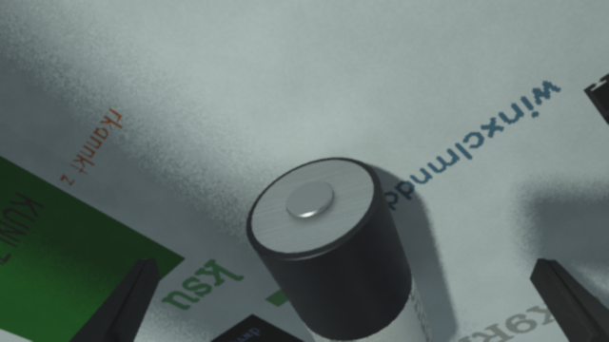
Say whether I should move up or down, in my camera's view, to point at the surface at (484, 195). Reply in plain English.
Up in the wrist-cam view.
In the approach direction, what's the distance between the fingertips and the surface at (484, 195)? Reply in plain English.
1.1cm ahead.
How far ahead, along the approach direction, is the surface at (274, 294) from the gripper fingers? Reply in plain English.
That'd be 1.7cm.
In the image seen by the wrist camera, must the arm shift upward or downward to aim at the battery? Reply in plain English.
I'd say up.
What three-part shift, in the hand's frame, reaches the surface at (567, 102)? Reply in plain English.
Travel 5.0cm right, 4.6cm up and 0.8cm forward.
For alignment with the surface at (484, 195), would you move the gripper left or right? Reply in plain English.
It's right for the surface at (484, 195).
